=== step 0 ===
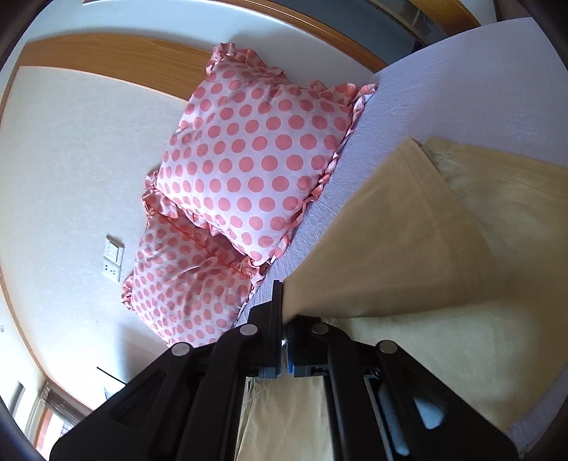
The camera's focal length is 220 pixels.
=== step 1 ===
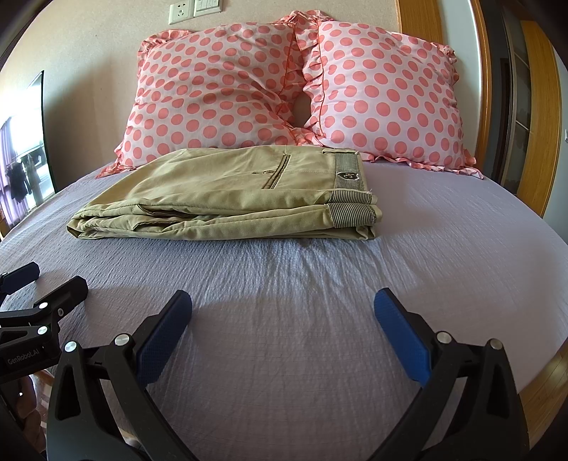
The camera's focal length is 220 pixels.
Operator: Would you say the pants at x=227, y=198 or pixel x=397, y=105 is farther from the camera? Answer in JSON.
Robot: {"answer": "pixel x=397, y=105"}
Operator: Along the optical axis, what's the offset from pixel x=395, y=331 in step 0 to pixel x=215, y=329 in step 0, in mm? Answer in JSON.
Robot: {"answer_mm": 378}
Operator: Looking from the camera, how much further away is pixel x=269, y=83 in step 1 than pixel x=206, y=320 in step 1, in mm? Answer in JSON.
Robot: {"answer_mm": 317}
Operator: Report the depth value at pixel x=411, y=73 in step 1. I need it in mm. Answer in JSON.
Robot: {"answer_mm": 317}
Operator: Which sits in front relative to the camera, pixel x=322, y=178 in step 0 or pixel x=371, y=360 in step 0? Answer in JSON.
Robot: {"answer": "pixel x=371, y=360 in step 0"}
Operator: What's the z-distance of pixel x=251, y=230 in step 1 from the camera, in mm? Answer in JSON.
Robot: {"answer_mm": 146}
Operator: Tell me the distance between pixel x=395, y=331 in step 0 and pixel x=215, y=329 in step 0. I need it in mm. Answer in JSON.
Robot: {"answer_mm": 488}
